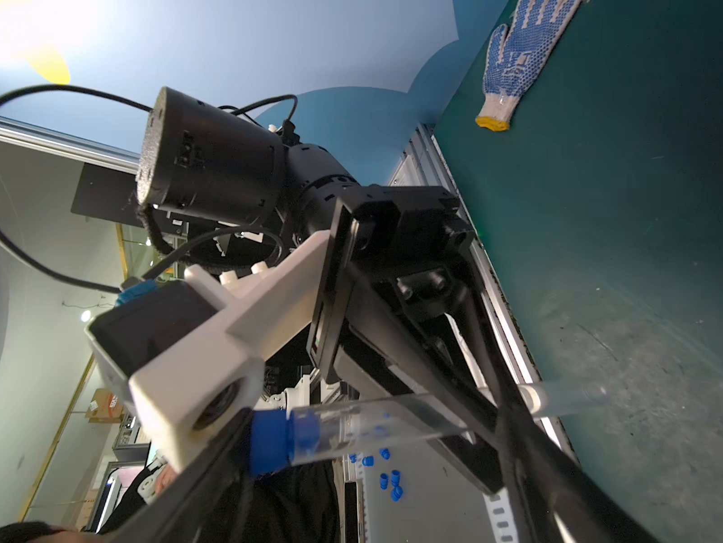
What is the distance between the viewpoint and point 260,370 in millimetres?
107

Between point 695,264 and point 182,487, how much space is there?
0.32 metres

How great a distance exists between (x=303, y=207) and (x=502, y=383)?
0.431 feet

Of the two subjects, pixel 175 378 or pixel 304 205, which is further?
pixel 304 205

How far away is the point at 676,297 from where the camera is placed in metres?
0.22

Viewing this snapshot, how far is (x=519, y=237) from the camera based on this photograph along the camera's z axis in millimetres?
359

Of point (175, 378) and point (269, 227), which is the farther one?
point (269, 227)

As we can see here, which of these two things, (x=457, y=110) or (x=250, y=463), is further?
(x=457, y=110)

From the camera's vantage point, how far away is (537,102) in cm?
35.4

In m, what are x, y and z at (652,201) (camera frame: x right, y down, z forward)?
(0.242, -0.054, 0.241)

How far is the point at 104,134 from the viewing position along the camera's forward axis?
2.187 ft

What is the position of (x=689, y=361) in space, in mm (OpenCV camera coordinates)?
(237, 61, 214)

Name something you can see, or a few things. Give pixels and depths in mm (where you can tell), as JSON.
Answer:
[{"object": "clear test tube", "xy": [383, 423]}, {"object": "blue stopper", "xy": [275, 442], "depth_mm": 96}, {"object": "blue-dotted work glove", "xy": [516, 61], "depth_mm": 383}]

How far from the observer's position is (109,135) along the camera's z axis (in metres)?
0.67

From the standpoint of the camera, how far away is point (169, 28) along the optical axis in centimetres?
47.7

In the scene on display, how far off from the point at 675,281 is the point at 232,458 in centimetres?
31.0

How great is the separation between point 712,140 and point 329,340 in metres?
0.31

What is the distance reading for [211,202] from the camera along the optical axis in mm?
174
